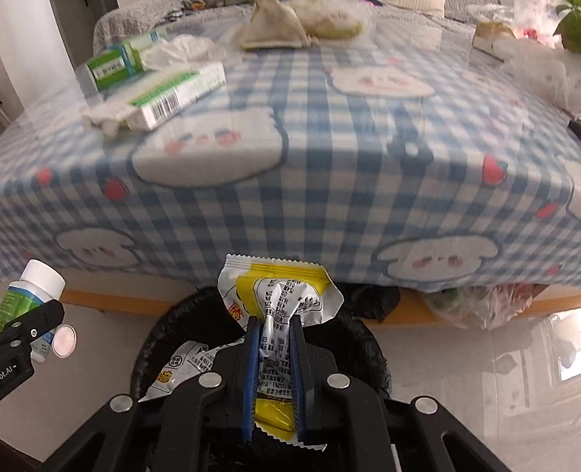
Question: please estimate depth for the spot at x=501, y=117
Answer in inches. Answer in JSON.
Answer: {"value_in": 7.9}

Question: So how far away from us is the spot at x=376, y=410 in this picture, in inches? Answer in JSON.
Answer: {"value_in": 2.4}

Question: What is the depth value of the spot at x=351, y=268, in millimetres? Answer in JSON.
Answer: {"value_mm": 256}

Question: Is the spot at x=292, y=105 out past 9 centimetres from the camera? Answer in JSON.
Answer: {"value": true}

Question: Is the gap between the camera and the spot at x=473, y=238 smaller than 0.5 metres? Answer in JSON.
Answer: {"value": true}

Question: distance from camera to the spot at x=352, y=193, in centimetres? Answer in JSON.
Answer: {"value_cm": 18.0}

